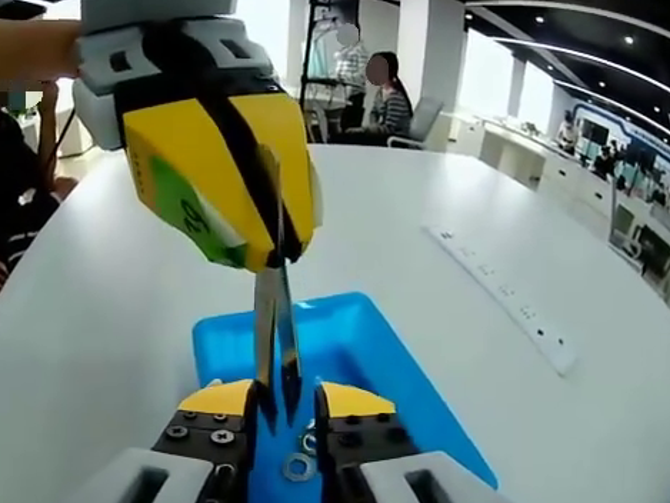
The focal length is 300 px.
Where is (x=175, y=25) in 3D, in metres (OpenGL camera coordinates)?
(-0.067, 0.104, -0.093)

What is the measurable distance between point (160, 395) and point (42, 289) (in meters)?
0.20

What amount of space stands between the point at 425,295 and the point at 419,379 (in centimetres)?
15.5

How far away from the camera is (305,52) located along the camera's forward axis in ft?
5.24

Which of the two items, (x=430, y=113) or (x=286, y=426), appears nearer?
(x=286, y=426)

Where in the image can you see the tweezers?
(273, 329)

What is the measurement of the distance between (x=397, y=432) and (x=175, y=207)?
0.09 m

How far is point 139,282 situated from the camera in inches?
9.90

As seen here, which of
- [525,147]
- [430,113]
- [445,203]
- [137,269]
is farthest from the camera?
[525,147]

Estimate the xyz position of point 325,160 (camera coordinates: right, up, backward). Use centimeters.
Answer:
(-1.9, 20.3, -65.4)

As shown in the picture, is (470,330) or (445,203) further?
(445,203)

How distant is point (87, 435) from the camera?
11.9 cm

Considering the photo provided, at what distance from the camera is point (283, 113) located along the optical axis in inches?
2.99

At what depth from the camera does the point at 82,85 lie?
6.0cm

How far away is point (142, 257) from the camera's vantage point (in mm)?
283

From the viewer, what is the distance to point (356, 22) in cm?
140.8

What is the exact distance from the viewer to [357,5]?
133.3cm

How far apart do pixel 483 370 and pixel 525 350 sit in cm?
6.8
